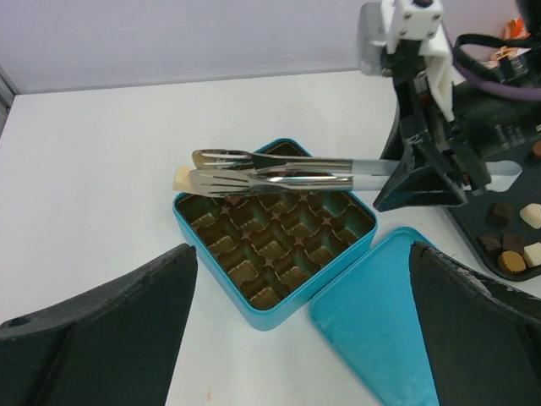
Q1. If you stretched a string from the point at (151, 84) straight to the point at (193, 59), how long would it be?
A) 171 mm B) 49 mm C) 91 mm
A1. C

Q2. What's the spatial distance between the point at (108, 297) and the point at (532, 211)?
A) 929 mm B) 1569 mm C) 550 mm
A2. C

Q3. Give me the depth of the point at (193, 59).
A) 368 mm B) 649 mm
A3. B

Q4. Tell me if the point at (479, 112) is beyond 100 mm from the camera.
A) Yes B) No
A4. A

Q5. How far apart are the point at (479, 112) and the point at (412, 369) in real space, point to point?
A) 452 mm B) 728 mm C) 280 mm
A5. C

Q6. Is the point at (108, 297) less than 50 mm away from where the picture was taken?
A) Yes B) No
A6. B

Q7. Looking at this photo, what's the depth of the point at (412, 369)?
A) 202 mm B) 110 mm C) 374 mm
A7. C

Q8. the point at (532, 211) or the point at (151, 84) nearer to camera
A) the point at (151, 84) B) the point at (532, 211)
A8. B

